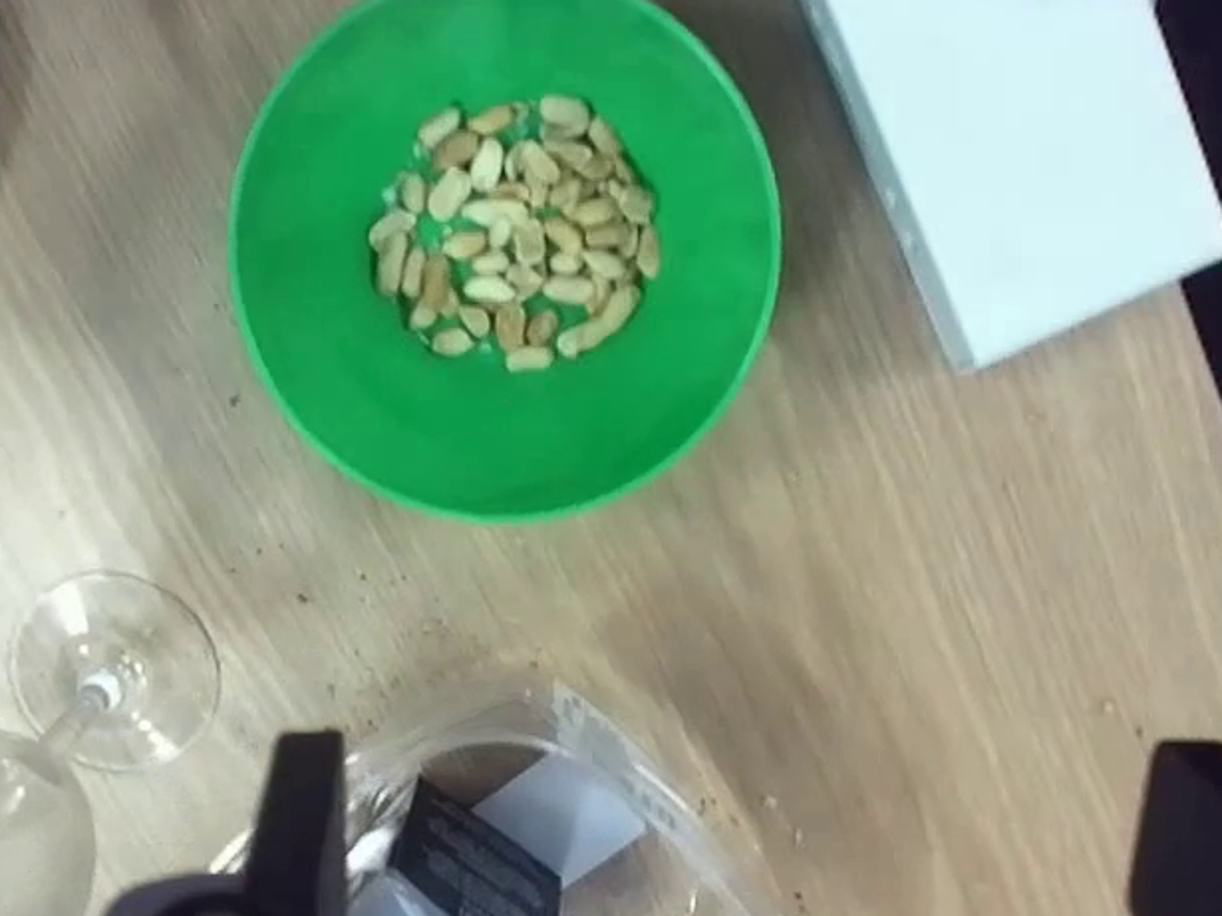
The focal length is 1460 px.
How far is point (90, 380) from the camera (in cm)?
51.3
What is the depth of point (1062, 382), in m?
0.491
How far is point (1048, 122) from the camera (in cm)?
40.9
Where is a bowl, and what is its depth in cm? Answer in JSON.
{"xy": [493, 444], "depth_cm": 47.2}
